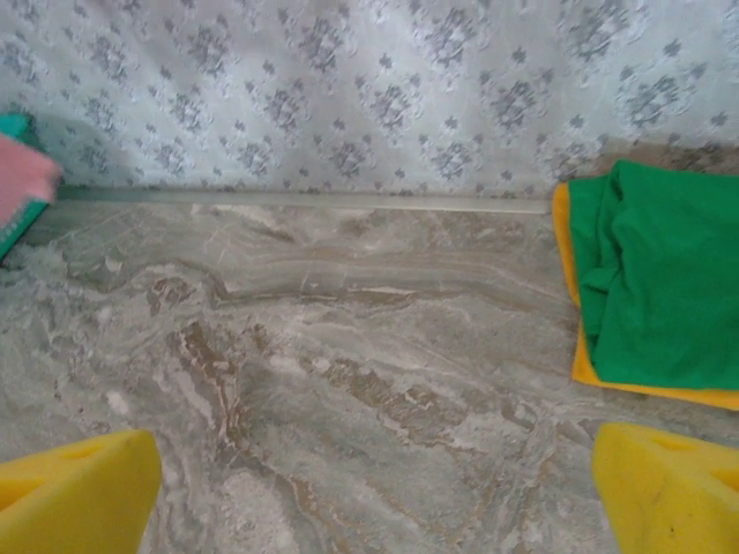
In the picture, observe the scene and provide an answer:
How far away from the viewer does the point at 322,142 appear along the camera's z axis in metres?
0.492

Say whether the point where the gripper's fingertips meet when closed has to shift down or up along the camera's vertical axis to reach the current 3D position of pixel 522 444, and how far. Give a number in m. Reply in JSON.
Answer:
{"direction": "down", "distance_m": 0.087}

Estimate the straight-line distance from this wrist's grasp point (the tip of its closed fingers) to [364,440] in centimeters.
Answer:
26.9

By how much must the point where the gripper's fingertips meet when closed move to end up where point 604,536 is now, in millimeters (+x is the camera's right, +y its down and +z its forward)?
(149, 131, 193)

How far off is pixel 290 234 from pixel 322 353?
0.512 ft

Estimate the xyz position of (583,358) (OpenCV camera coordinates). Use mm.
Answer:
(163, 62, 343)

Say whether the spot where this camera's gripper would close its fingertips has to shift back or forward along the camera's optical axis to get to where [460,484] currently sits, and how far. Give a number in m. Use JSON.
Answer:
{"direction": "forward", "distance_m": 0.225}

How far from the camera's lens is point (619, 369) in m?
0.315

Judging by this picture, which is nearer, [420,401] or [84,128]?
[420,401]

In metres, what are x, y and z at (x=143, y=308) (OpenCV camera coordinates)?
(-0.234, 0.032, 0.462)

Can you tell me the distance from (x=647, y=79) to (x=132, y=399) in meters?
0.523

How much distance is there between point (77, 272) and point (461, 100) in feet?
1.502

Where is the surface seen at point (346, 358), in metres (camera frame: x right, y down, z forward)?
(-0.021, 0.070, 0.393)

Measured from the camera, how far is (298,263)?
1.537 feet

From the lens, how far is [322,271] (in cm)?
45.7

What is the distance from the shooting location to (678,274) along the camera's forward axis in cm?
33.2

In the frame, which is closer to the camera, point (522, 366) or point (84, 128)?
point (522, 366)

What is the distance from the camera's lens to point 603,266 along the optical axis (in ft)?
1.210

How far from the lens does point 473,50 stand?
382mm

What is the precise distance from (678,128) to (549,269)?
17.0 centimetres

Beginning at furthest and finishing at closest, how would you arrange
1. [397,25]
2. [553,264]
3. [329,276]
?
[329,276] → [553,264] → [397,25]

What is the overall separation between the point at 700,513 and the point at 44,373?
0.519 meters

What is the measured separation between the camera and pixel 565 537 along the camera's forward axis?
0.289m

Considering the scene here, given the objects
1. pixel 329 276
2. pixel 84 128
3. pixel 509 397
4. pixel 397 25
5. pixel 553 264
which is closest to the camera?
pixel 509 397

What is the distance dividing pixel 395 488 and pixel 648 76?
38.8 centimetres

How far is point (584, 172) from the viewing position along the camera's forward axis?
0.457 meters
